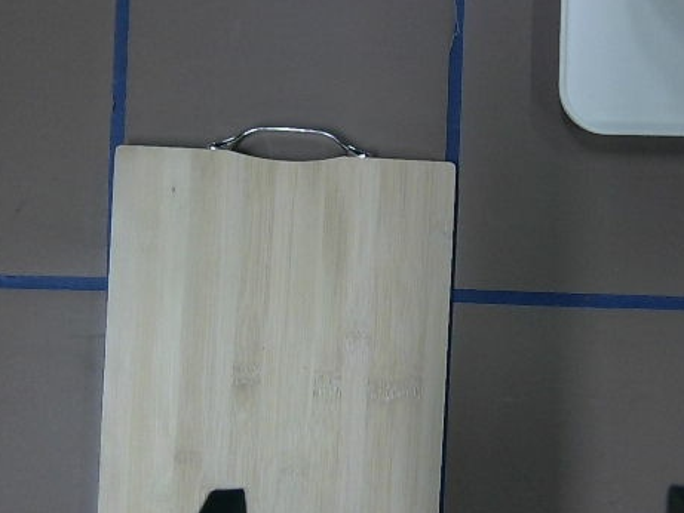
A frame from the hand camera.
depth to the spot at pixel (288,83) = 503 millimeters.
estimated depth of the spot at pixel (570,352) = 488 millimeters.
Euclidean the spot at pixel (293,449)–the spot at pixel (554,487) = 191 millimeters.
the spot at pixel (570,352) ↔ the spot at pixel (140,2) distance = 401 millimeters.
viewer distance to the spot at pixel (442,159) = 494 millimeters.
sensor-to-spot at pixel (293,449) distance = 496 millimeters.
sensor-to-spot at pixel (425,122) distance = 495 millimeters.
measured depth of the spot at pixel (140,2) = 511 millimeters.
